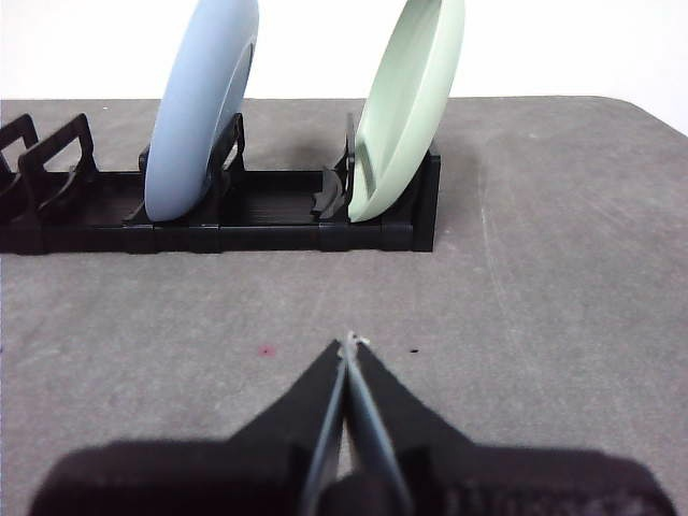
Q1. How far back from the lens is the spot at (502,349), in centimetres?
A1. 29.5 centimetres

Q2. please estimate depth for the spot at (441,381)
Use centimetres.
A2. 27.5 centimetres

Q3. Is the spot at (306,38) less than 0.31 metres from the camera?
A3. No

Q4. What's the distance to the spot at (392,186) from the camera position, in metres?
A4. 0.335 metres

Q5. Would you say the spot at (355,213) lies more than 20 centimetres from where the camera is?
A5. Yes

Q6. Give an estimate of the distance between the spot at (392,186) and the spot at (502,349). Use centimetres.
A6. 12.9 centimetres

